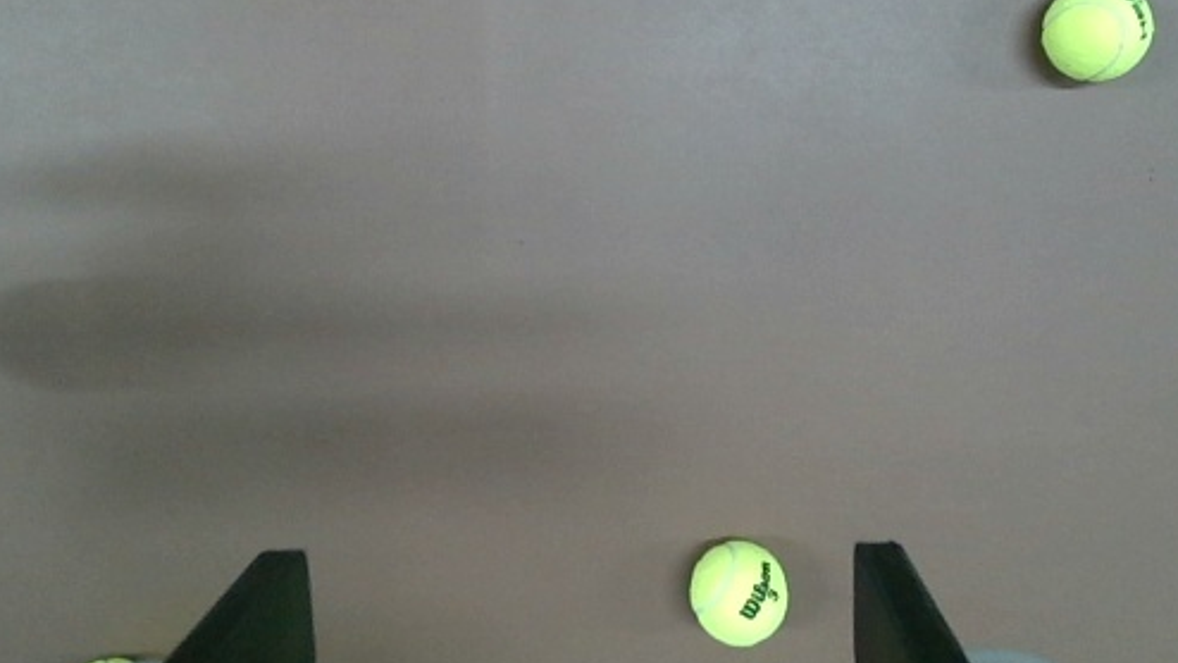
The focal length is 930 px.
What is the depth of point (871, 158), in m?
0.652
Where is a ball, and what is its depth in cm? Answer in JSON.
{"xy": [738, 578], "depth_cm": 62.6}
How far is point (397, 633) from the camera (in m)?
0.687
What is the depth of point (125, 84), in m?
0.651
